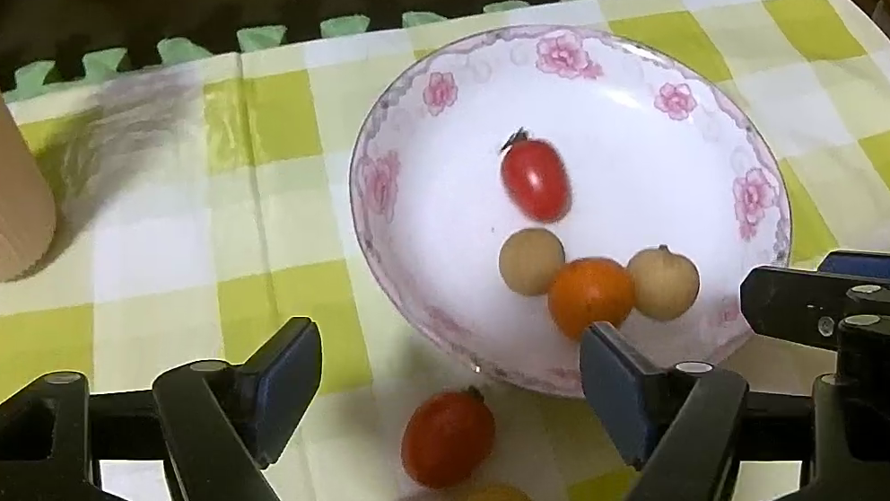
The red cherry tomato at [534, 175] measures 2.6 cm across.
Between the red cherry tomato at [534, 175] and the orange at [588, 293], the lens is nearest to the orange.
